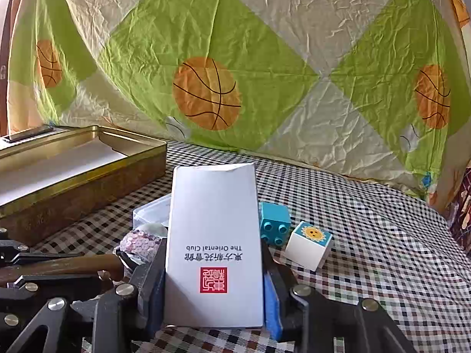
How broad is the white card box? Tell me briefly.
About 3.9 cm, judging by the image.
please estimate depth for the blue stud block
Tell me briefly.
Close to 23.5 cm.
Where along the depth axis is the basketball-print sheet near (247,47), counting from the camera? Tell me briefly.
Roughly 42.2 cm.
How far is the white card box from me, looking through this camera? Tell me briefly.
Somewhere near 9.5 cm.
